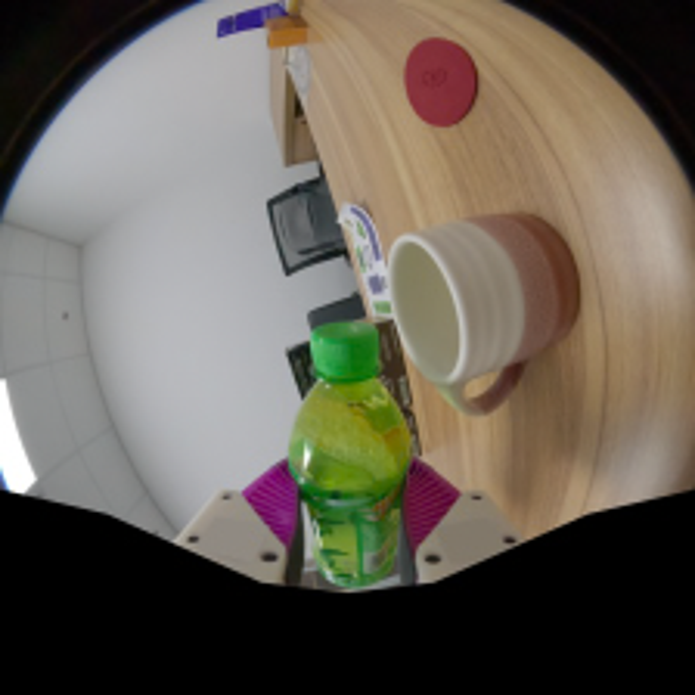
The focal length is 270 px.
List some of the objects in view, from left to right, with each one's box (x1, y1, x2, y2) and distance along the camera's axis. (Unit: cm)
black office chair: [267, 177, 348, 276]; 106.4 cm
black office chair: [307, 292, 366, 329]; 130.2 cm
ceramic mug: [388, 214, 580, 416]; 8.8 cm

